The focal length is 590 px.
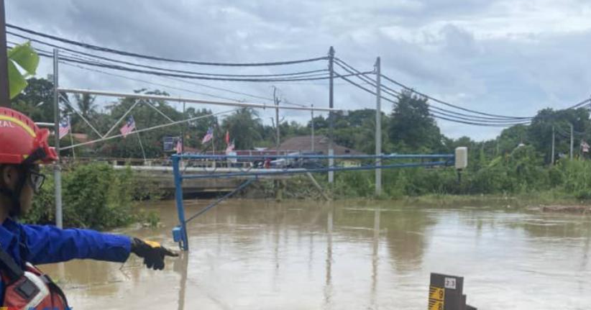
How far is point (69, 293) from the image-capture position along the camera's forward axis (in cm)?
758

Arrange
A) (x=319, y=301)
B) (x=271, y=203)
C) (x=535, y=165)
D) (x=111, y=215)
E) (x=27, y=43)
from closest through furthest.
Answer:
1. (x=27, y=43)
2. (x=319, y=301)
3. (x=111, y=215)
4. (x=271, y=203)
5. (x=535, y=165)

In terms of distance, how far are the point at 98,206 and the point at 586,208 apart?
17.1 meters

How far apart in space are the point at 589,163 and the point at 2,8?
30.1m

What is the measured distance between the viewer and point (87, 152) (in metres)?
29.8

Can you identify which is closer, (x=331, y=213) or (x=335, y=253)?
(x=335, y=253)

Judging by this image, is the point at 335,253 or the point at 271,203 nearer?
the point at 335,253

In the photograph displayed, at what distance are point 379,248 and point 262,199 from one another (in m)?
13.5

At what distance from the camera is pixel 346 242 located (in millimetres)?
12976

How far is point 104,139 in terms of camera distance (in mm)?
11758

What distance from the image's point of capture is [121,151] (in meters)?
32.1

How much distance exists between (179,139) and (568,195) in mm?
17249

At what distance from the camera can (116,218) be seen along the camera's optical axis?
14.2m

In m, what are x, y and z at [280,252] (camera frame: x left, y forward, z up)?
(0.29, 11.35, -1.89)

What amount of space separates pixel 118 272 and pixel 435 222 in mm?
10981

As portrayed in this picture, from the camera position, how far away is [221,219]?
1780cm

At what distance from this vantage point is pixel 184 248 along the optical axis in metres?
10.6

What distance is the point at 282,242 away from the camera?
42.0ft

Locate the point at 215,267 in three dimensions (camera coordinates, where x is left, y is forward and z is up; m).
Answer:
(1.33, 9.67, -1.87)

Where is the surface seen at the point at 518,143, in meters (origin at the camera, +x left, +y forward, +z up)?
(-18.87, 51.59, 0.95)

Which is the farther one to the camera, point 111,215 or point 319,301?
point 111,215

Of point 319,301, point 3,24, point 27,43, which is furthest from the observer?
point 319,301

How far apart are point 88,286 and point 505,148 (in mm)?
45213
